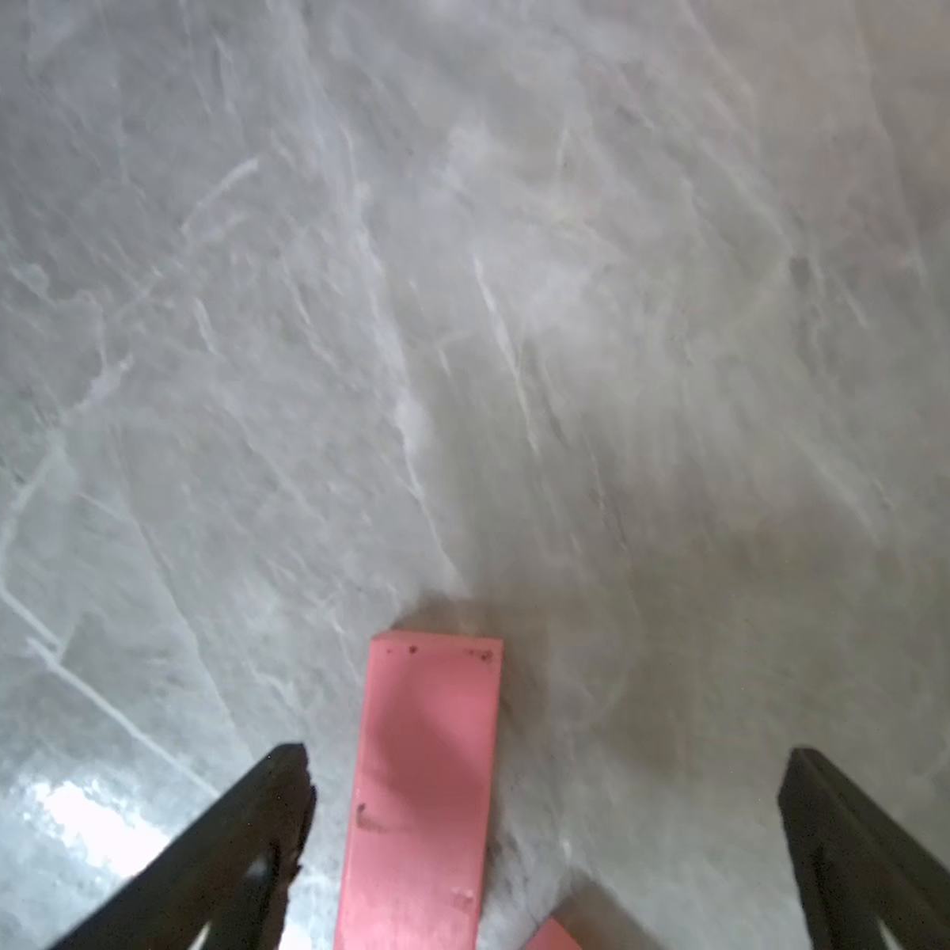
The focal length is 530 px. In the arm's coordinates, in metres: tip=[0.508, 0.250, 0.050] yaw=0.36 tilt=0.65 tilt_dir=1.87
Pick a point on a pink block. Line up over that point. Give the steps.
Pink block: at (425, 790)
Going straight down, the gripper lands at: (542, 729)
Offset right in the image ≈ -0.024 m
Offset up in the image ≈ -0.008 m
Image right, in the arm's axes = (cos(yaw), sin(yaw)) = (cos(0.36), sin(0.36)) = (0.936, 0.352)
Image up, in the arm's axes = (-sin(yaw), cos(yaw)) = (-0.352, 0.936)
Move = offset right · image right + offset up · image up = -0.024 · (0.936, 0.352) + (-0.008) · (-0.352, 0.936) = (-0.020, -0.016) m
Goal = tip + move = (0.508, 0.250) + (-0.020, -0.016) = (0.488, 0.234) m
Distance to move = √((-0.020)² + (-0.016)²) = 0.026 m
Already lined up (within 0.02 m)? 0.026 ≥ 0.02, so no
